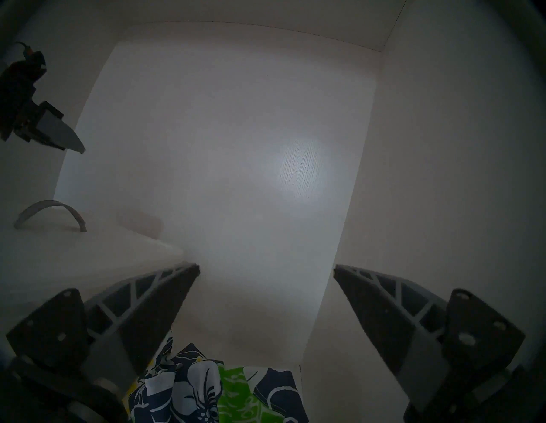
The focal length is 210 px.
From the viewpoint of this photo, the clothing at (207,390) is 18 centimetres away.
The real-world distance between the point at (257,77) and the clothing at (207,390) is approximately 68 centimetres.
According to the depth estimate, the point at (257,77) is 57 centimetres from the camera.
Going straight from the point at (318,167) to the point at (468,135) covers 37 centimetres.
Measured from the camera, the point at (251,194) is 54 centimetres away.
